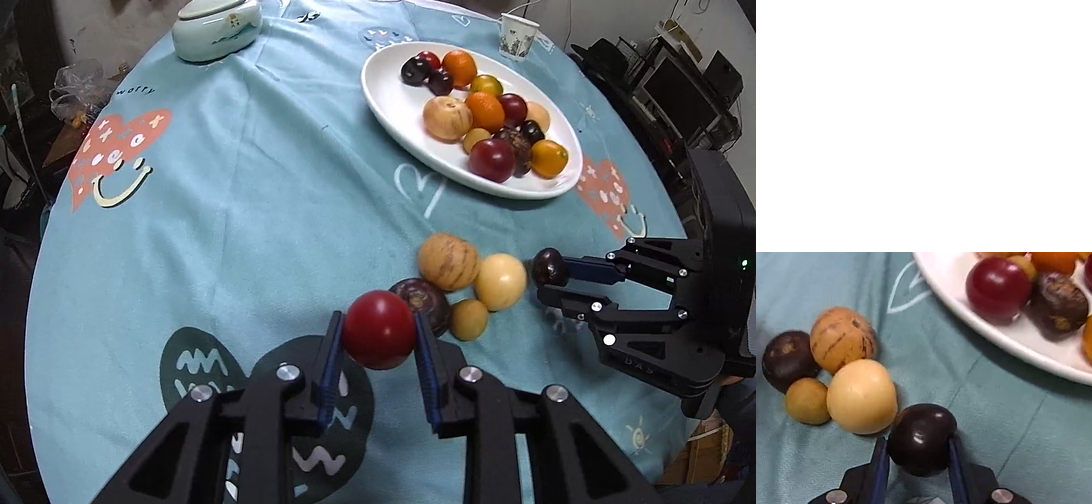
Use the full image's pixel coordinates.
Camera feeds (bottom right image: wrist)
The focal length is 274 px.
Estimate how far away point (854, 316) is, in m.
0.156
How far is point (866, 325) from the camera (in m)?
0.159
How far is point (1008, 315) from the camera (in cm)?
15.3
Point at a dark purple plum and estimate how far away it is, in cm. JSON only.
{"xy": [923, 432], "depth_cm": 11.5}
